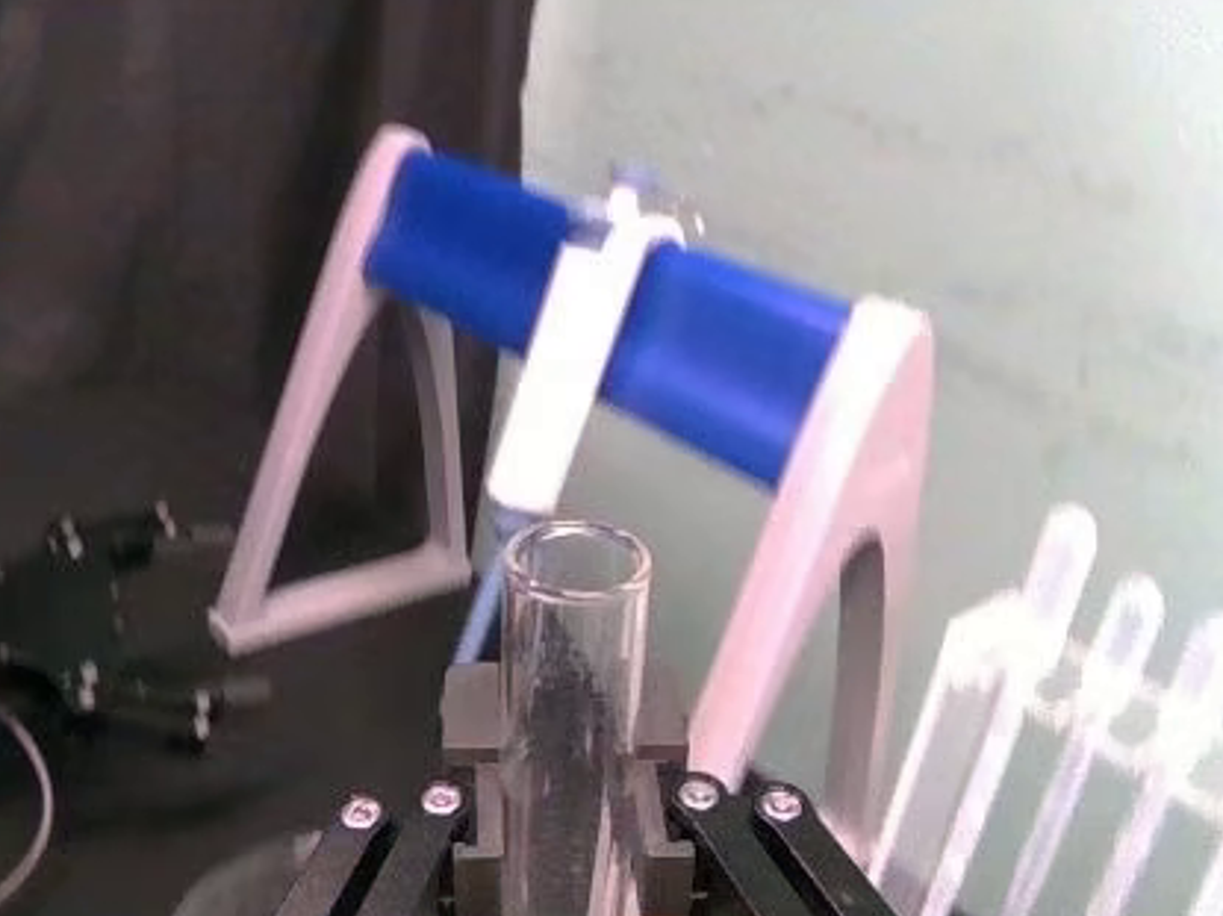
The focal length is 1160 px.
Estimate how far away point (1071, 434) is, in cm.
72.5
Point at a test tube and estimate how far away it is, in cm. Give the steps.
Position in the image: (573, 572)
Edge pixels: (505, 727), (632, 731)
Size in pixels = √((632 − 505)² + (731 − 727)²) = 127 px
True size ≈ 1.5 cm
Distance = focal length × true size ÷ size in pixels = 1160 × 1.5 ÷ 127 = 13.7 cm
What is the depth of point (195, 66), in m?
0.844
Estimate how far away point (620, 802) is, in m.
0.143
